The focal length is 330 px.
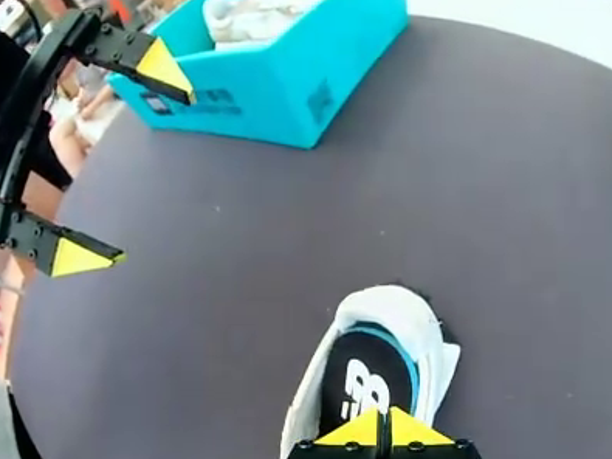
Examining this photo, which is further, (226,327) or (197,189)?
(197,189)

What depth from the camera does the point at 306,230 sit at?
318 mm

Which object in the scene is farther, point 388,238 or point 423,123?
point 423,123

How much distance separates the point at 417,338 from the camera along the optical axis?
14.7cm

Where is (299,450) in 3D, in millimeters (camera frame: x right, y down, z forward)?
(-5, 59, 75)

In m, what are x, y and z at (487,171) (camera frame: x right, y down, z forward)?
(0.171, -0.063, 0.281)

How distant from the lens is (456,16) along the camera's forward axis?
414 millimetres

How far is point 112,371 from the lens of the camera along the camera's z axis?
34.4 centimetres

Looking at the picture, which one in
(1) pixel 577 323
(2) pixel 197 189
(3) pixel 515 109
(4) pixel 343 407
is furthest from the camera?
(2) pixel 197 189

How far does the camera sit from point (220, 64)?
28.6cm

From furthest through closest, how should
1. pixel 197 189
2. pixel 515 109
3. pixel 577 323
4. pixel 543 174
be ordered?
pixel 197 189
pixel 515 109
pixel 543 174
pixel 577 323

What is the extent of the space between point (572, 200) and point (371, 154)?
211 millimetres

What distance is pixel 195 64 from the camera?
0.302 m

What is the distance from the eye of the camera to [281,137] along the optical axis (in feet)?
1.206

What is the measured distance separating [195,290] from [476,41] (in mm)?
495

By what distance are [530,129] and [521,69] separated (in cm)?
12.2

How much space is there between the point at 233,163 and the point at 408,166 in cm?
21.2

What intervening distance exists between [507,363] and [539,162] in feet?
0.680

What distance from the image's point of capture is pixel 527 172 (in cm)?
26.6

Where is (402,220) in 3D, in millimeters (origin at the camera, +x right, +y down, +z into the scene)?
(86, -9, 288)

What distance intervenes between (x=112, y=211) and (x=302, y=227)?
35.7 centimetres

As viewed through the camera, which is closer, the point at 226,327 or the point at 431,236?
the point at 431,236

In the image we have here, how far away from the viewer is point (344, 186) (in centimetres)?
32.5
